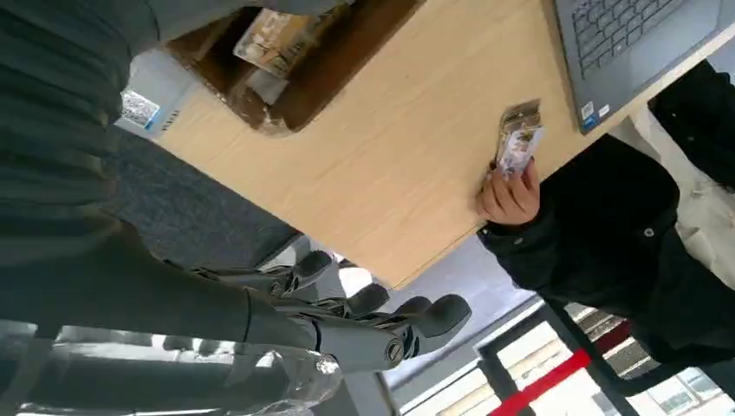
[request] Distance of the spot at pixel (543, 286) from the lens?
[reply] Around 67.5 cm
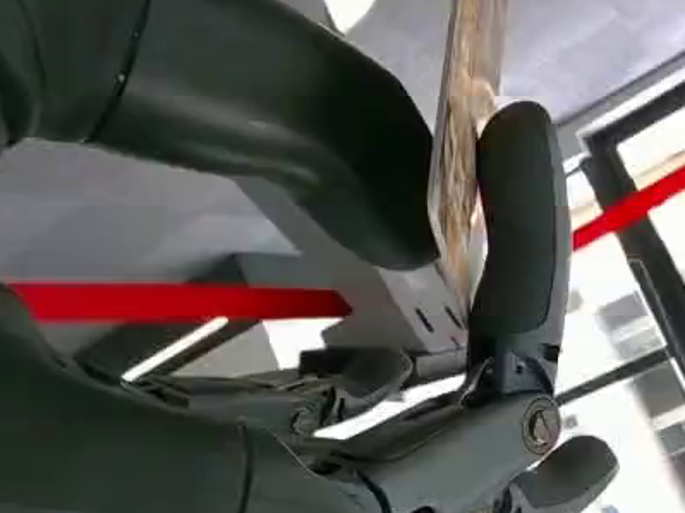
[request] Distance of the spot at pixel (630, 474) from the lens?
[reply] Around 338.7 cm
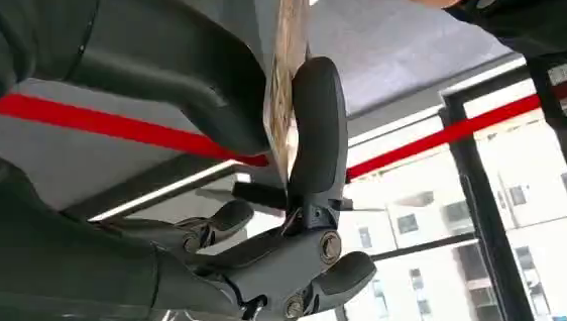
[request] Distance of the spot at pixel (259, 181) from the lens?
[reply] Around 125.2 cm
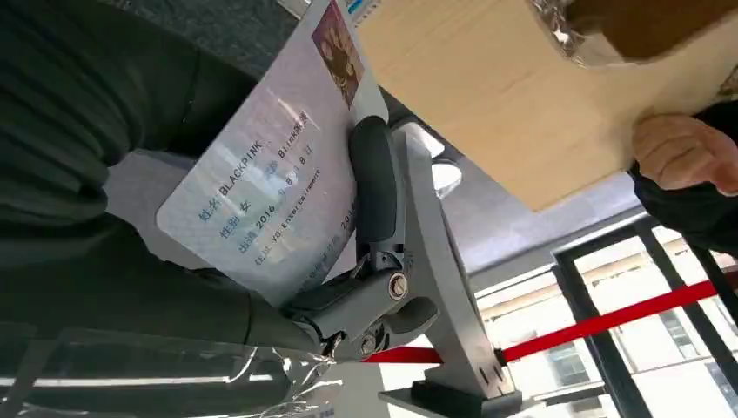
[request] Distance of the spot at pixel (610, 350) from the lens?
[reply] Around 290.1 cm
